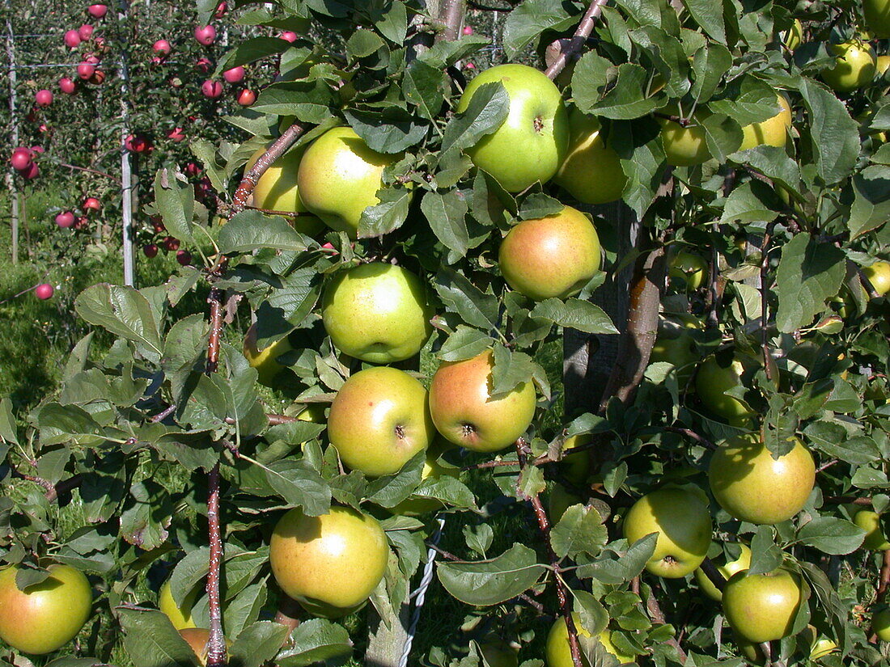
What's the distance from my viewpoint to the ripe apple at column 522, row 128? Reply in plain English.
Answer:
Seen from the camera, the ripe apple at column 522, row 128 lies at a depth of 70.3 cm.
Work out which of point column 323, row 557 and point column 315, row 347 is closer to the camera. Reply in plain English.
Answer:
Comparing point column 323, row 557 and point column 315, row 347, the smaller distance from the camera belongs to point column 323, row 557.
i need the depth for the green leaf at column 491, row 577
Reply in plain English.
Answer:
From where the picture was taken, the green leaf at column 491, row 577 is about 74.1 cm away.
